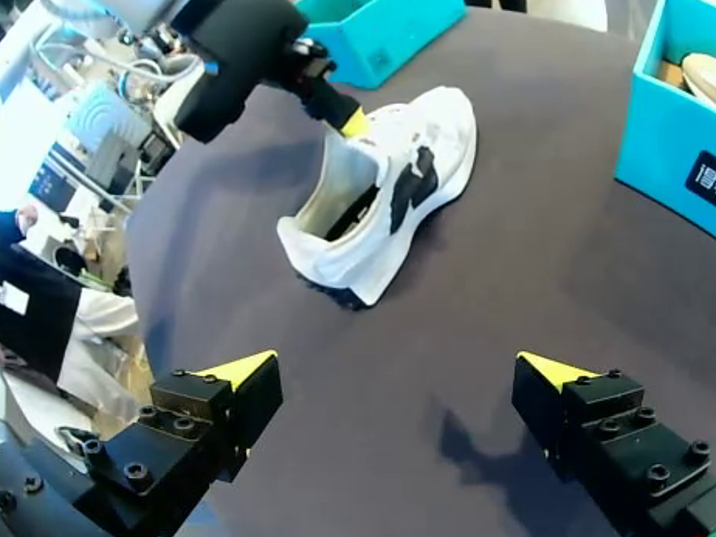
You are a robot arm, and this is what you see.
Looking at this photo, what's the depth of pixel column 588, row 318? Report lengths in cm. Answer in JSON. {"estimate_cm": 23.5}
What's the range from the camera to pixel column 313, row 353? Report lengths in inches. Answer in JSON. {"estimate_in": 13.9}
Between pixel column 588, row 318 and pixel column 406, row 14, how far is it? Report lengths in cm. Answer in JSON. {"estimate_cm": 54.2}
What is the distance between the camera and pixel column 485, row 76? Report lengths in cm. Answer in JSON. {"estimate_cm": 40.2}
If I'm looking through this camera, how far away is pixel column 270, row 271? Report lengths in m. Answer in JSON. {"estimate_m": 0.435}
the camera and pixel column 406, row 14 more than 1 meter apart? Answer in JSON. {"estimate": false}
